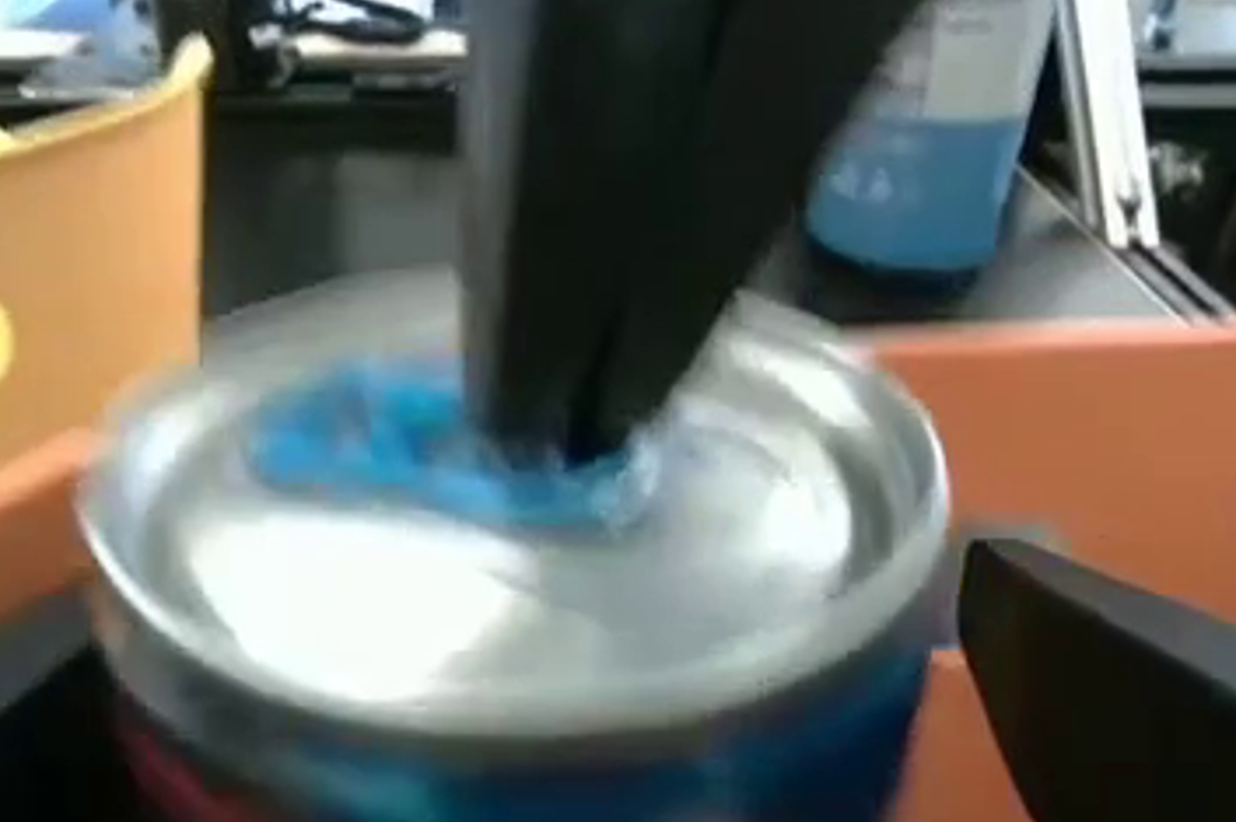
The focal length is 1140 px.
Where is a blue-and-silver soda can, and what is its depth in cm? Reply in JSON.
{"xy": [519, 739], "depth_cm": 6.1}
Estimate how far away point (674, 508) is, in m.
0.075
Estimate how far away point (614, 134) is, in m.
0.064
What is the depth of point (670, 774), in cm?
6.3
